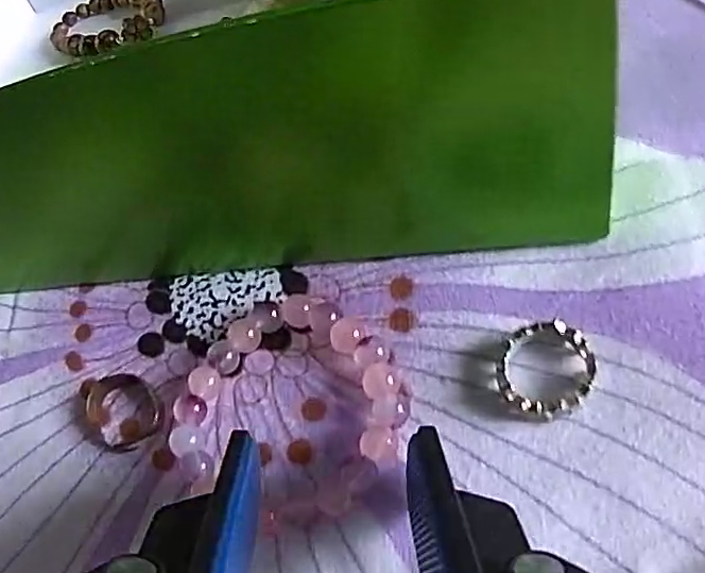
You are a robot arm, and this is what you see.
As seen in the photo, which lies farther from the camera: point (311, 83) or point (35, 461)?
point (35, 461)
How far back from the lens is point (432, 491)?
9.9 centimeters
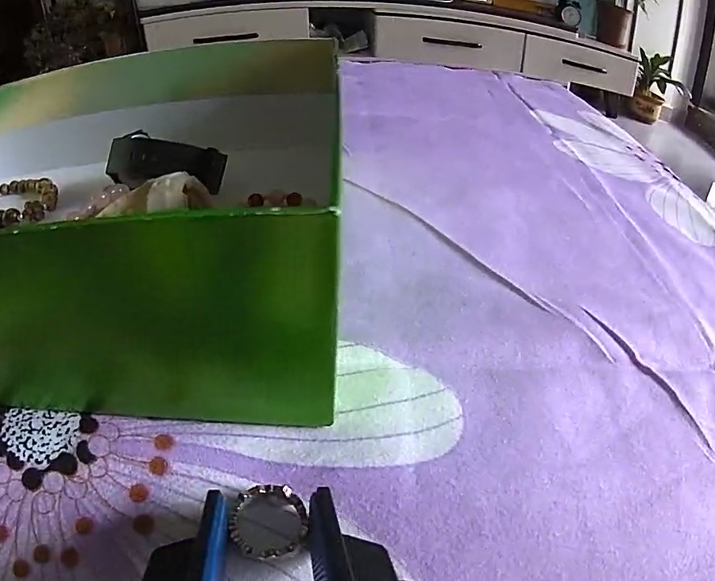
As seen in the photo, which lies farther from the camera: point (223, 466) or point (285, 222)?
point (223, 466)
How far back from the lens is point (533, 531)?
12.0 centimeters
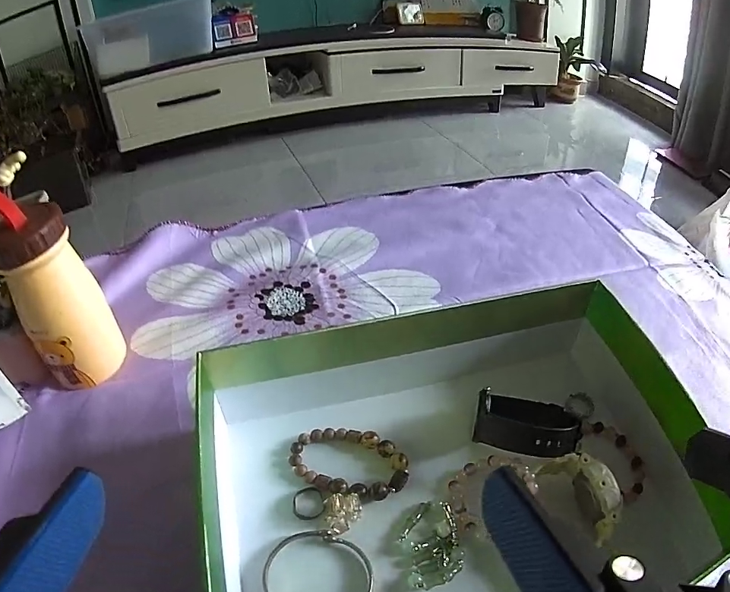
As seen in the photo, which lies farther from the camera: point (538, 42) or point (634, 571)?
point (538, 42)
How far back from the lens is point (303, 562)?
22.5 centimeters
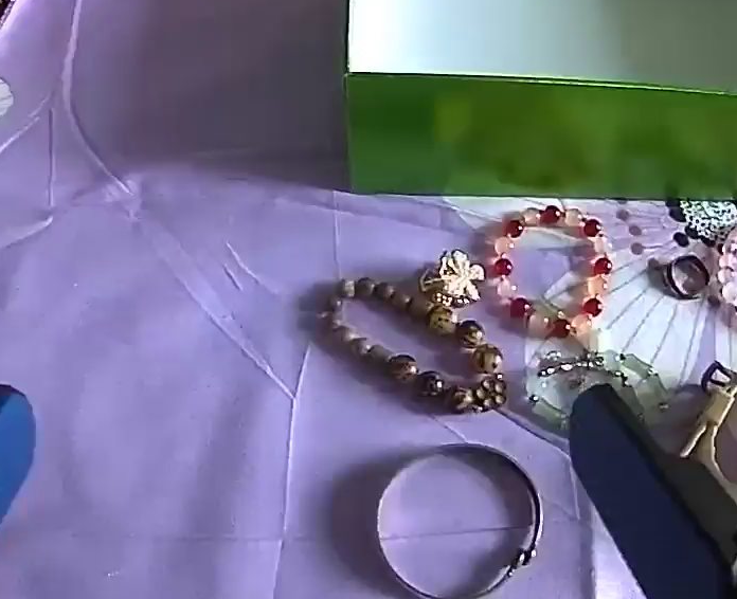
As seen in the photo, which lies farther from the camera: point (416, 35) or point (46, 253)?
point (416, 35)
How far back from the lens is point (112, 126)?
30.4 centimeters
